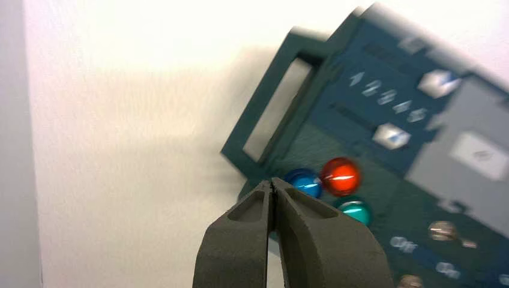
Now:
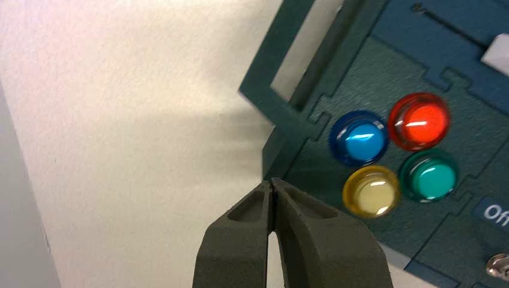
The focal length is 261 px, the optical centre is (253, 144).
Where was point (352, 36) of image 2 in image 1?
[294, 122]
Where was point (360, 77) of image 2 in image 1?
[300, 147]
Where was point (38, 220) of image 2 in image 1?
[37, 256]
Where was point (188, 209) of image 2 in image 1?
[174, 246]
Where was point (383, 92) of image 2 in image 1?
[316, 157]
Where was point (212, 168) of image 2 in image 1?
[196, 211]
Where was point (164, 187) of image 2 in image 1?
[155, 226]
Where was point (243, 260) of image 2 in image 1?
on the gripper
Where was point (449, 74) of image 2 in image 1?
[356, 147]
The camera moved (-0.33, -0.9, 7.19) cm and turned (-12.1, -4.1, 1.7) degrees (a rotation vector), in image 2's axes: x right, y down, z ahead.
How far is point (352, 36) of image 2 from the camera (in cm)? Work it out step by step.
In image 1: (294, 122)
Lens distortion: small
Corrected for the turn = (294, 122) rotated by (12.1, 4.1, -1.7) degrees = (314, 62)
Disparity in x = 314 - 352 = -38 px
Pixels from centre = 314 - 253 = 61 px
Depth = (focal length × move right - pixels from centre × move ahead) / disparity = (261 × (-0.33) - 61 × 7.19) / (-38) = (-86.13 - 438.59) / (-38) = -524.72 / (-38) = 13.8 cm
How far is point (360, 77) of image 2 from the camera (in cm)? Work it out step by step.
In image 1: (300, 147)
Lens distortion: small
Corrected for the turn = (300, 147) rotated by (12.1, 4.1, -1.7) degrees = (320, 89)
Disparity in x = 320 - 360 = -40 px
Pixels from centre = 320 - 253 = 67 px
Depth = (focal length × move right - pixels from centre × move ahead) / disparity = (261 × (-0.33) - 67 × 7.19) / (-40) = (-86.13 - 481.73) / (-40) = -567.86 / (-40) = 14.2 cm
